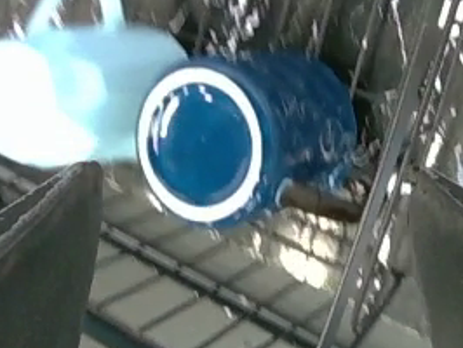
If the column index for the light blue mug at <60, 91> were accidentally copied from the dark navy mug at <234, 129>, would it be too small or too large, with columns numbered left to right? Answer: too large
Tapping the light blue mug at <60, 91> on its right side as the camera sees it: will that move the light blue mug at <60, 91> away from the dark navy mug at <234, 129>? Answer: yes
